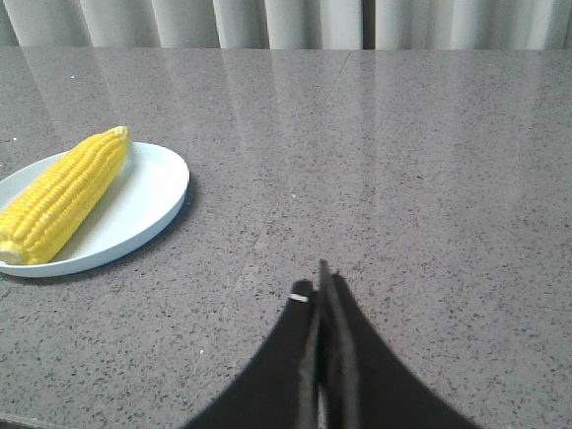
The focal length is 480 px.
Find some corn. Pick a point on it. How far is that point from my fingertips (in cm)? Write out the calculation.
Where the fingertips would meet: pixel (325, 316), depth ≈ 11.7 cm
Corn: pixel (37, 223), depth ≈ 36.3 cm
Forward = object depth − fingertip depth = 36.3 − 11.7 = 24.6 cm
Right of the fingertips ≈ -20.7 cm
Down from the fingertips ≈ -0.2 cm
Distance = √(forward² + right² + down²) = √(24.6² + (-20.7)² + (-0.2)²) = 32.2 cm
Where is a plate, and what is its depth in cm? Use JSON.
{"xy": [143, 199], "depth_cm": 44.4}
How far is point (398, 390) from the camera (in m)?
0.069
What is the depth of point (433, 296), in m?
0.328
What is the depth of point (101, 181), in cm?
43.0
